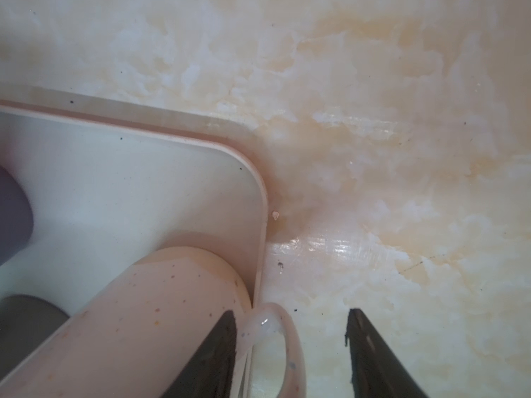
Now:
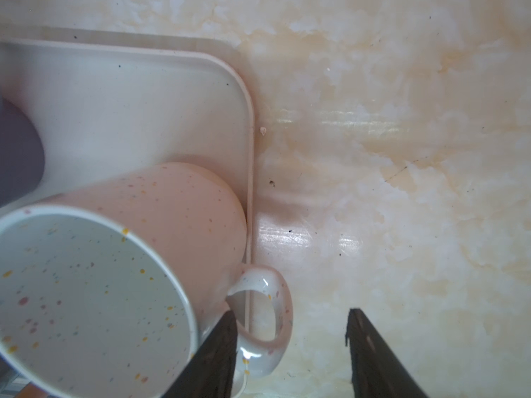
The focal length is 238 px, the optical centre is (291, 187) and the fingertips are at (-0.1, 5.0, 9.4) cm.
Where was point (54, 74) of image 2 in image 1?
[46, 141]
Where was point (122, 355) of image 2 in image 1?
out of view
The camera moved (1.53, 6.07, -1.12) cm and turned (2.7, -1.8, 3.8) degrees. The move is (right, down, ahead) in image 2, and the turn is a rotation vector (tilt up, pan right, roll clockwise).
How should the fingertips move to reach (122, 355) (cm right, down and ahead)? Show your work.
In image 1: out of view, so can't triangulate
Depth by eye ≈ 11.8 cm
Right of the camera ≈ -8.4 cm
Down from the camera ≈ 7.8 cm
Offset = (right, down, depth) - fingertips = (-8.4, 7.8, 11.8) - (-0.1, 5.0, 9.4) = (-8.3, 2.8, 2.4) cm
Between the fingers? no
